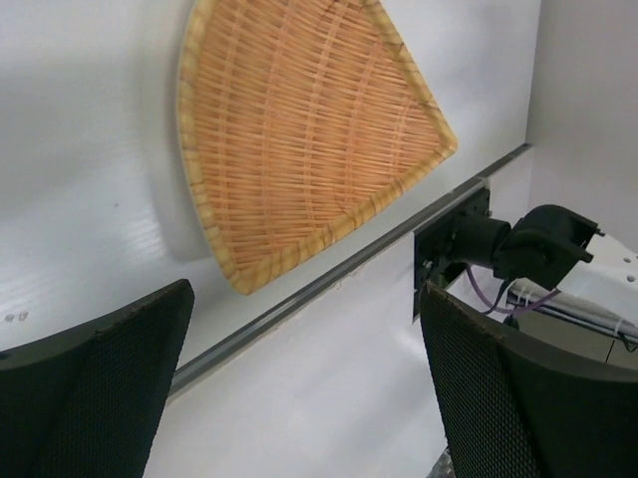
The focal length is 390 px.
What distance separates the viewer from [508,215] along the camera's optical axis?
2.176ft

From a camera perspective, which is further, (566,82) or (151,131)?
(566,82)

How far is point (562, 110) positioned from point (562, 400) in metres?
0.708

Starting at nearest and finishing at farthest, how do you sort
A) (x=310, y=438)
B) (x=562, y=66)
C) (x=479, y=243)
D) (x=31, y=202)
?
(x=31, y=202) → (x=310, y=438) → (x=479, y=243) → (x=562, y=66)

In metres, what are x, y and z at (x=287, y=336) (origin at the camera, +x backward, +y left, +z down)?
(-0.324, 0.026, 0.077)

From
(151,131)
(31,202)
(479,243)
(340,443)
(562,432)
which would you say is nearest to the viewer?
(562,432)

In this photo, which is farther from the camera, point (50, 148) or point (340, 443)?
point (340, 443)

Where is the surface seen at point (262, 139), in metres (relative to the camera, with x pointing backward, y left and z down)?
(-0.262, 0.038, -0.069)

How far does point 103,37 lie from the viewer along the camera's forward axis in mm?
187

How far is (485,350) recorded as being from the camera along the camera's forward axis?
0.087 m

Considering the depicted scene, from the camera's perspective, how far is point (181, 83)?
0.197m

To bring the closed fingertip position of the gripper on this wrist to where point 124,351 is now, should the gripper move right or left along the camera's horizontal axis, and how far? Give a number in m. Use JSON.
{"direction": "left", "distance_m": 0.043}

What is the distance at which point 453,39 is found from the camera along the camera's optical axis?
16.32 inches

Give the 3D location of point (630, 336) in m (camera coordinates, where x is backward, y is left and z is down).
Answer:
(-0.629, -0.506, 0.152)

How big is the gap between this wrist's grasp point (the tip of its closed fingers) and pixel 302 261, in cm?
12.4

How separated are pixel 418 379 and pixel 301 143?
1.331ft

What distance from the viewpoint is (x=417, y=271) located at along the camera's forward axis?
18.10 inches

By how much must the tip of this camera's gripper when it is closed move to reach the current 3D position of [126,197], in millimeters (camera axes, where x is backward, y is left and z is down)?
(-63, 99, -41)

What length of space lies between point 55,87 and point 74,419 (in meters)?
0.164

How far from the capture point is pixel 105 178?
0.202 metres

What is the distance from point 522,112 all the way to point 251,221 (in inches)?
21.61

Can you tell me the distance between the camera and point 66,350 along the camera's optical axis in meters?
0.080

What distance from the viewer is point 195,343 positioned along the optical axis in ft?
0.882

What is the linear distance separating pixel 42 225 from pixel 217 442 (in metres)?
0.203

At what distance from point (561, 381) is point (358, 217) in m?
0.252

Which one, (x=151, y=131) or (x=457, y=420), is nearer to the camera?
(x=457, y=420)

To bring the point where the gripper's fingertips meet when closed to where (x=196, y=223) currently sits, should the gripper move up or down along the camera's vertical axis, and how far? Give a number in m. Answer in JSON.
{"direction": "up", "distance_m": 0.029}
